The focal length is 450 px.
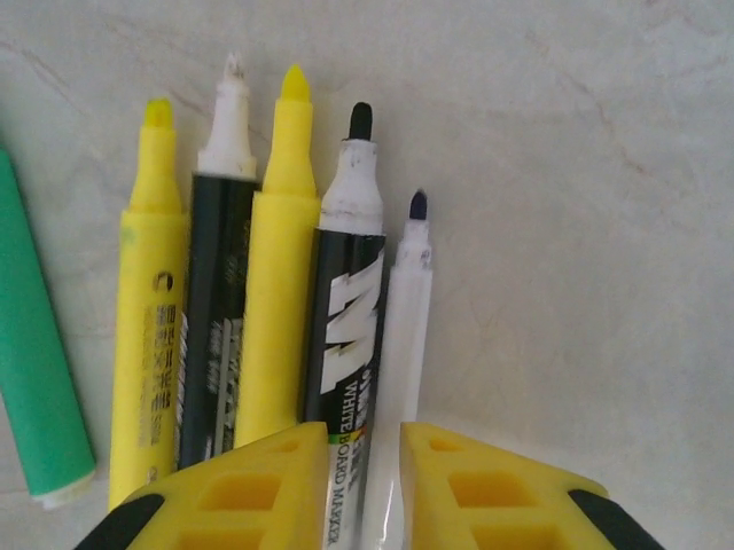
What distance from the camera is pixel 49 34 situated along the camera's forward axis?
4.63 inches

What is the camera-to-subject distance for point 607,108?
87mm

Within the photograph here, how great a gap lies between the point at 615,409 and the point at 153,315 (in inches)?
4.10

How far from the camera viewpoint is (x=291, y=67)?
0.10 m

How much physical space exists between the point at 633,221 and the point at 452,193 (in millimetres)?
36

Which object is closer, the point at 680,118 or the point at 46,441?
the point at 680,118

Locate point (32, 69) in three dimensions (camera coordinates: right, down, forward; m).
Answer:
(-0.089, -0.056, 0.120)

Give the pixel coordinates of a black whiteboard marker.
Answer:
(344,309)

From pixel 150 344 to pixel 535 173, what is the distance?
0.308 feet

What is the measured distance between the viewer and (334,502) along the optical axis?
98 mm

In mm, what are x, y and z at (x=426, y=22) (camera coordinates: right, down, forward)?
(14, -53, 93)

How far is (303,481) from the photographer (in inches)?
2.60

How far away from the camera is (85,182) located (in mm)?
121

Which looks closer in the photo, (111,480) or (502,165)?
(502,165)

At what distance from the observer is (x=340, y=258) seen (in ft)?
0.30

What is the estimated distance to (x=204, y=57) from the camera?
0.11 meters

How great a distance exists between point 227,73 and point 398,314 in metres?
0.07
